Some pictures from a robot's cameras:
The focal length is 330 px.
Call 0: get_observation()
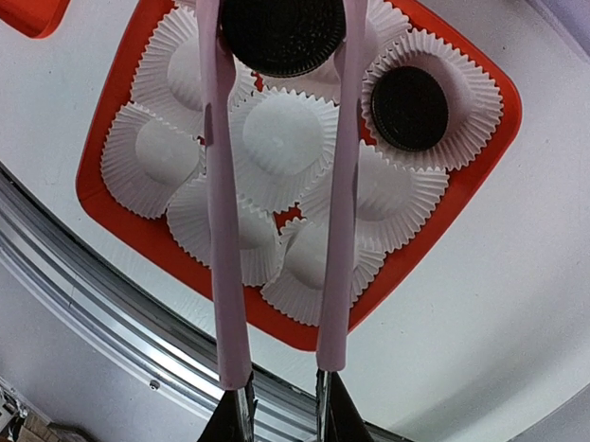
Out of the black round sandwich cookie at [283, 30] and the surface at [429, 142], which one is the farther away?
The surface at [429, 142].

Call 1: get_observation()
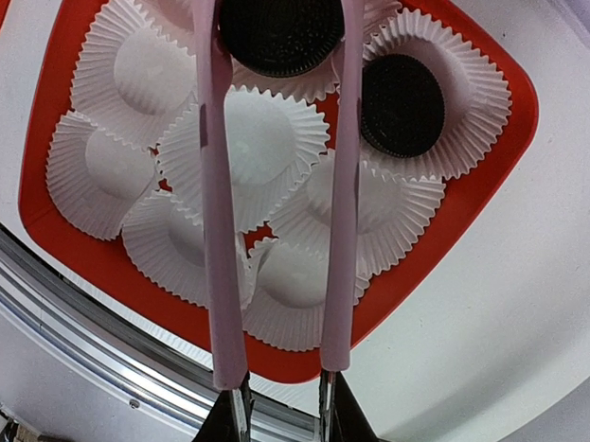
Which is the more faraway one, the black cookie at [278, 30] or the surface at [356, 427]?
The black cookie at [278, 30].

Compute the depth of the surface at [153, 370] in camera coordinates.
24.7 centimeters.

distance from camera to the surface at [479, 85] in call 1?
11.4 centimeters.

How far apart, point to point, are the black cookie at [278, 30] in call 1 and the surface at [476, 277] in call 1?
18.6 centimeters.

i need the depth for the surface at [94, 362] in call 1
25.1 centimeters.

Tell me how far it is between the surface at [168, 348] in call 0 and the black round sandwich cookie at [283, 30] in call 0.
28.1 centimeters.

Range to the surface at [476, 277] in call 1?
19.0 centimeters.

